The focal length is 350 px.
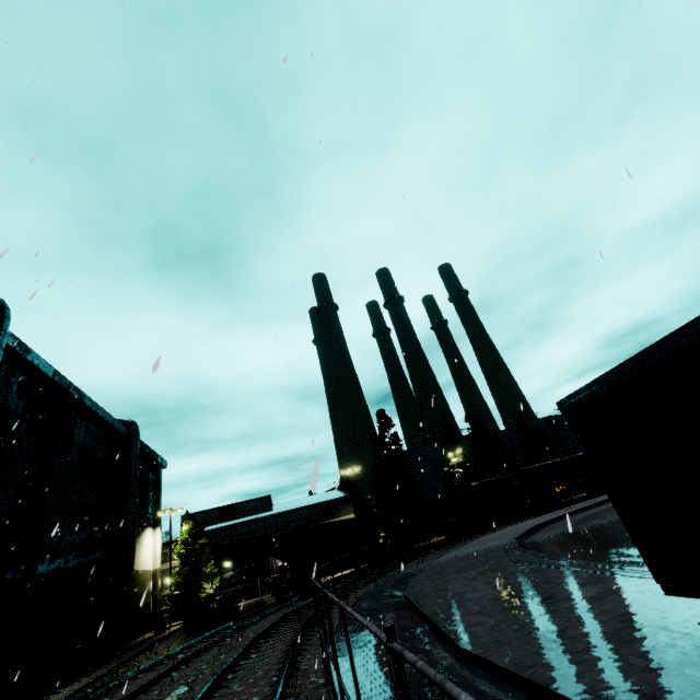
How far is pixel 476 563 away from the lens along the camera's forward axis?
17891 millimetres

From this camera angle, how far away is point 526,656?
6262 millimetres

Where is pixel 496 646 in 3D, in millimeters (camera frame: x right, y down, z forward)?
(2938, 5976, 7043)

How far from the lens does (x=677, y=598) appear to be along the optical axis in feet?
22.6

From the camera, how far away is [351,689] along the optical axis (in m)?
7.39

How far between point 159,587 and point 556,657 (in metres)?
40.1

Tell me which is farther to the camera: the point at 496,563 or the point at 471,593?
the point at 496,563

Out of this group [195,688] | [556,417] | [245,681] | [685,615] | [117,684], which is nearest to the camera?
[685,615]

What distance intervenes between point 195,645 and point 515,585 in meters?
15.6

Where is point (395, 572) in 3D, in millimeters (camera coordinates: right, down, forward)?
(3246, 15918, 25031)

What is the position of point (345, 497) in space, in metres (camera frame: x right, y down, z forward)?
(-0.62, 18.44, 43.88)

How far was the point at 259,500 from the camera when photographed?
148ft

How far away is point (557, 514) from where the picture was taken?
109 ft

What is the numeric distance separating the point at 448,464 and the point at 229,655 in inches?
1643

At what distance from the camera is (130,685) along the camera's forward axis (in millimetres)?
12805

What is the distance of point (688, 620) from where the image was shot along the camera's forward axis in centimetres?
592

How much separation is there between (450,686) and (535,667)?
6.76 meters

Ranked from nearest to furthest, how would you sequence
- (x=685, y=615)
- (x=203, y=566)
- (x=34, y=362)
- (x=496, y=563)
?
(x=685, y=615) < (x=496, y=563) < (x=34, y=362) < (x=203, y=566)

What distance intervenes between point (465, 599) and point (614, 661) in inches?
272

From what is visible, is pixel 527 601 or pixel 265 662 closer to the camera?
pixel 527 601

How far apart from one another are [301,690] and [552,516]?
32767 mm

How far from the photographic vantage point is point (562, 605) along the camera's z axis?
8.33m

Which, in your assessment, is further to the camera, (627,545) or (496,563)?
(496,563)
